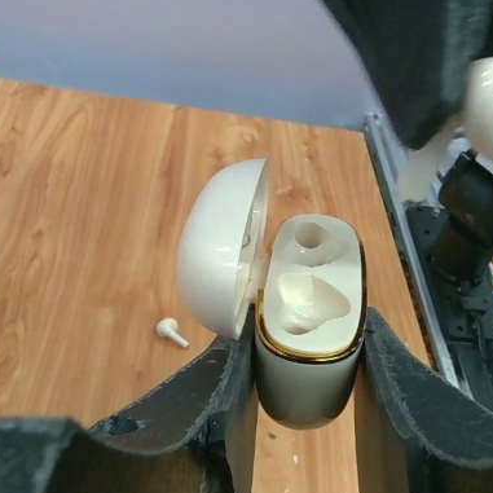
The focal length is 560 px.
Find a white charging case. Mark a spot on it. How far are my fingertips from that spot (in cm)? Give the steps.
Where the fingertips would meet: pixel (310, 314), depth ≈ 14.9 cm
White charging case: pixel (303, 278), depth ≈ 11.8 cm
Forward = object depth - fingertip depth = 11.8 - 14.9 = -3.1 cm
Right of the fingertips ≈ -0.1 cm
Down from the fingertips ≈ -1.1 cm
Total distance = sqrt(forward^2 + right^2 + down^2) = sqrt((-3.1)^2 + (-0.1)^2 + (-1.1)^2) = 3.3 cm
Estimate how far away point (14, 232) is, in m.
0.519
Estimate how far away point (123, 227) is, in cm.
55.8
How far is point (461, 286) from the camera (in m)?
0.601
